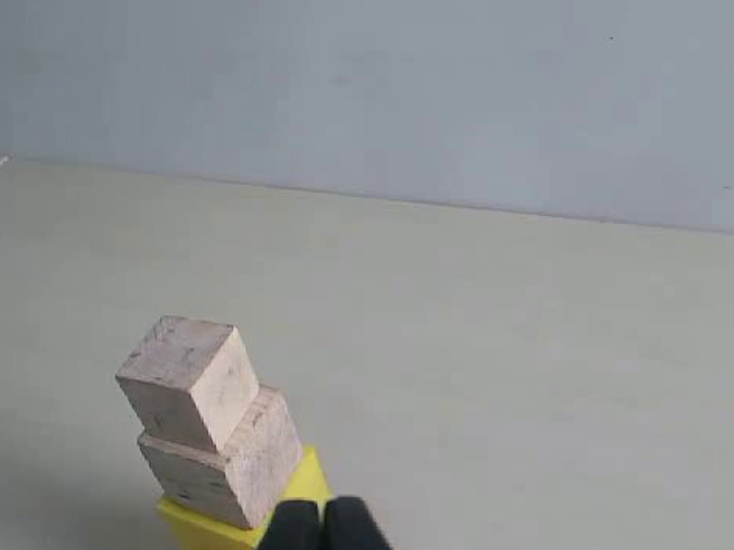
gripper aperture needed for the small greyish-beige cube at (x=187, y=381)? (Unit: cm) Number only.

5.3

